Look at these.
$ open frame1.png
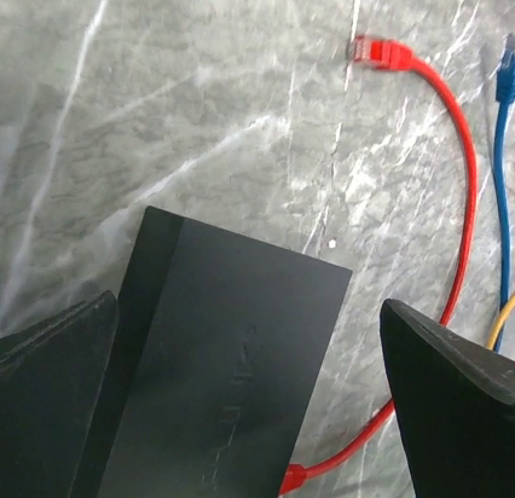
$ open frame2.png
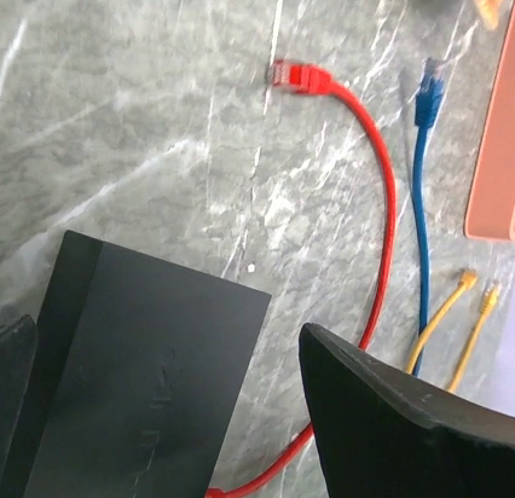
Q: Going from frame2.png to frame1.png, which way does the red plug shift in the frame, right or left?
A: Right.
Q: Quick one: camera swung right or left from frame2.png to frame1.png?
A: Left.
